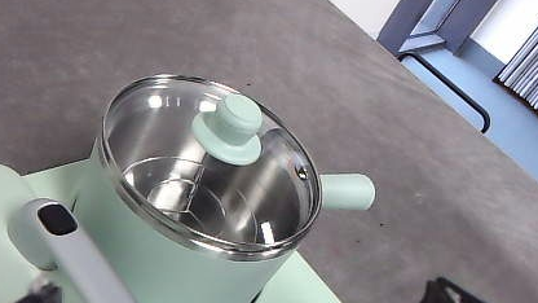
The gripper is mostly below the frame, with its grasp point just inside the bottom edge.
| the steamer at (x=190, y=250) offset from gripper (L/R) | Left by 3 cm. |
| forward reach from fingertips to the steamer at (x=190, y=250) | 20 cm. |
